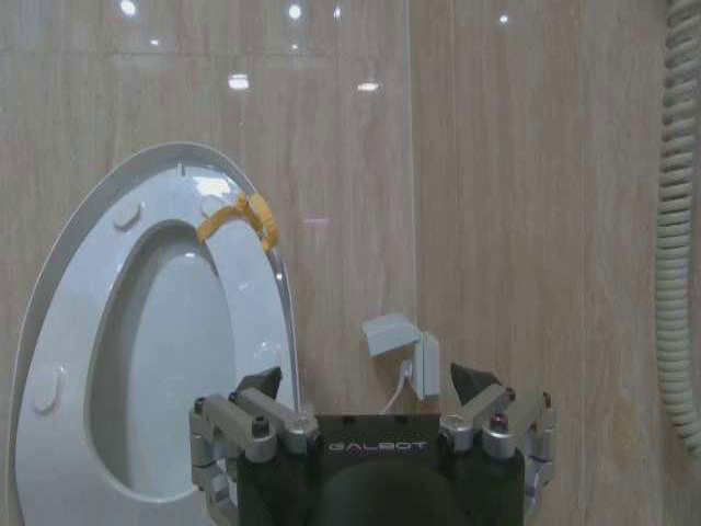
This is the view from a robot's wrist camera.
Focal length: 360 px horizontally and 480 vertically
distance from camera to the surface at (x=95, y=449)? Approximately 47.7 cm.
Estimate the camera's range to the surface at (x=371, y=127). 86.3 cm.
Is the surface at (x=110, y=339) located more distant from the camera compared to the surface at (x=268, y=185)? (yes/no) no
